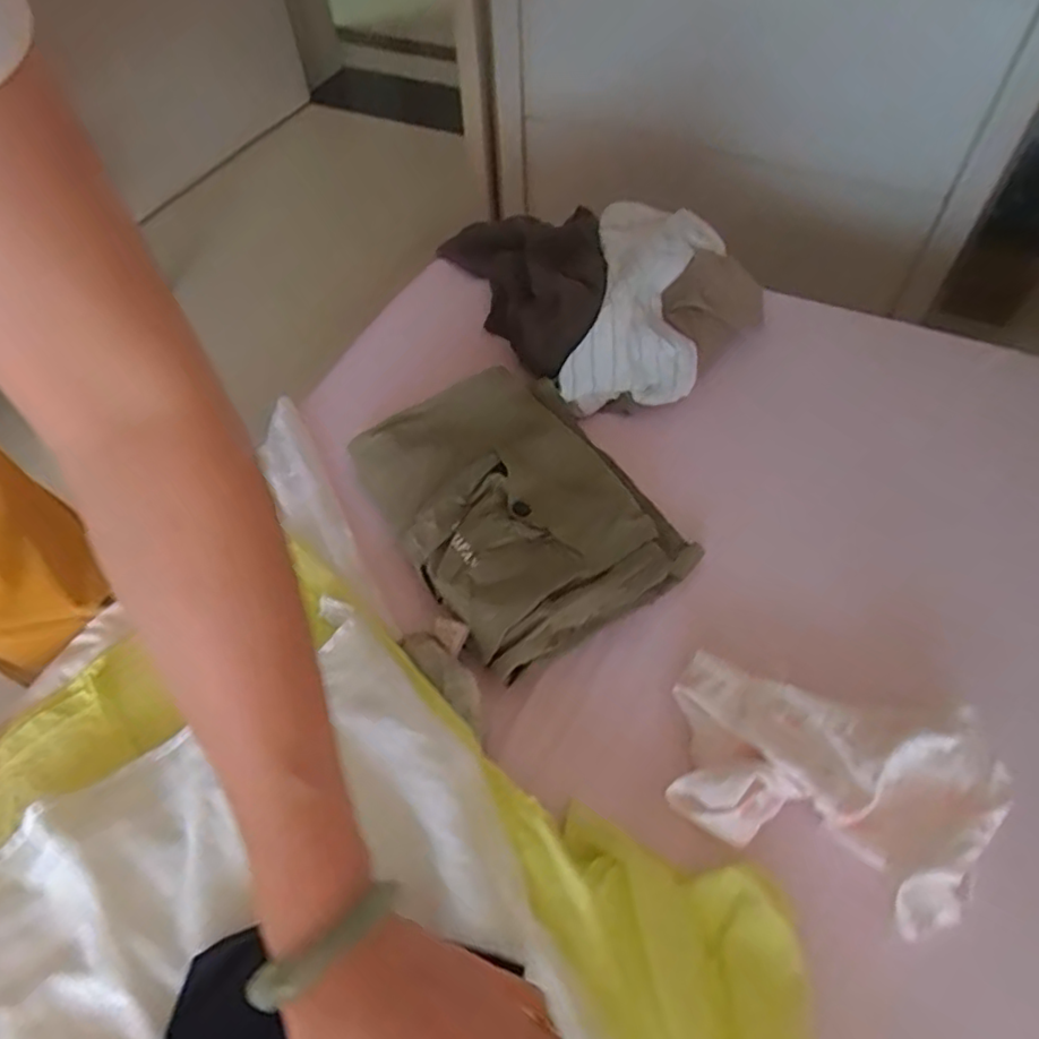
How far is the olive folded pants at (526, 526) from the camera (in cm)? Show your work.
Edge pixels: (441, 391), (602, 628)
Actual size ≈ 25.1 cm
Size in the image = √((602 − 441)² + (628 − 391)²) = 287 px
Focal length ≈ 720 px
Distance = focal length × actual size / size in the image = 720 × 25.1 / 287 = 63.0 cm
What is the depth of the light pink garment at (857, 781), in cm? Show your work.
Edge pixels: (675, 686), (997, 832)
Actual size ≈ 23.7 cm
Size in the image = √((997 − 675)² + (832 − 686)²) = 354 px
Distance = focal length × actual size / size in the image = 720 × 23.7 / 354 = 48.2 cm
